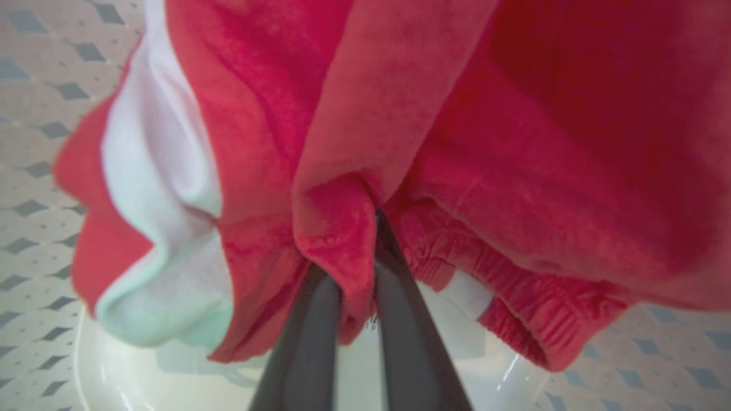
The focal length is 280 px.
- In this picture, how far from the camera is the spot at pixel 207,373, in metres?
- 0.126 m from the camera.
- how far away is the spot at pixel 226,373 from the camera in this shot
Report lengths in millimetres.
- I'd estimate 128 mm.
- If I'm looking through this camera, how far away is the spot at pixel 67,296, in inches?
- The spot at pixel 67,296 sits about 4.1 in away.
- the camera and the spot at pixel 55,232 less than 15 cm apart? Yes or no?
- yes
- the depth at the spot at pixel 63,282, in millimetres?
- Looks like 102 mm.
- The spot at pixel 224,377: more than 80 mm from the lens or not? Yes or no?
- yes
